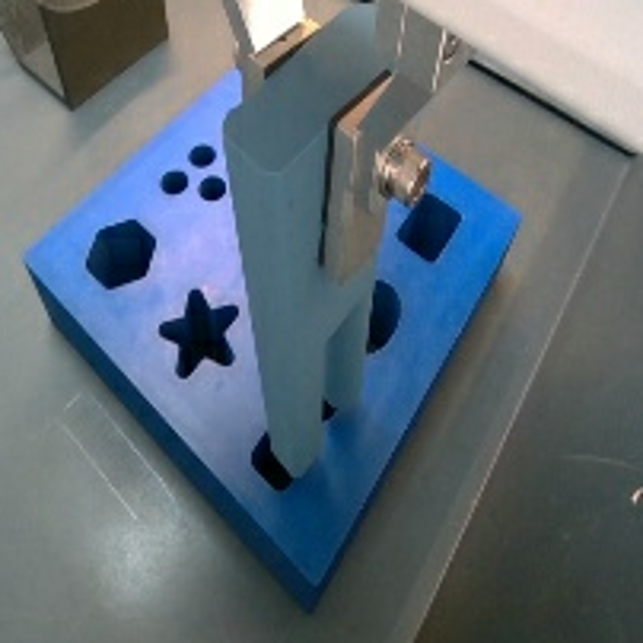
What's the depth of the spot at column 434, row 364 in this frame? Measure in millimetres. Approximately 281 mm.
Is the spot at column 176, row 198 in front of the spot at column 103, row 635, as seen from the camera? No.
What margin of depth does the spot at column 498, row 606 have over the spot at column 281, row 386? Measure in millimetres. I'd say 46 mm.
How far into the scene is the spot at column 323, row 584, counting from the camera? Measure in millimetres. Somewhere near 241 mm.
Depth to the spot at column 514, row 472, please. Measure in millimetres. Depth: 286 mm.
